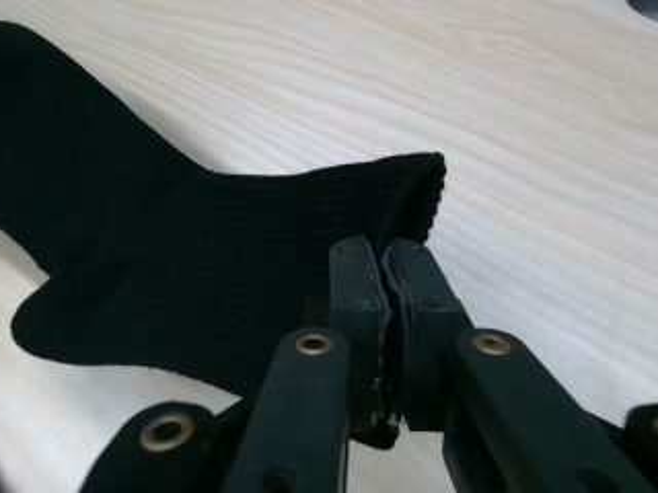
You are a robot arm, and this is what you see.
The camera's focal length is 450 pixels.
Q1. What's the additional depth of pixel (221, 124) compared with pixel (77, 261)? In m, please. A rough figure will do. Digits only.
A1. 0.07

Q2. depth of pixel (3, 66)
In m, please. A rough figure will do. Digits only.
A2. 0.19

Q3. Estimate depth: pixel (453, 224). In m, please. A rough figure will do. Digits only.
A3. 0.20

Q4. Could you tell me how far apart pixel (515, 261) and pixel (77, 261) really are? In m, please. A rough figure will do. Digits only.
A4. 0.18

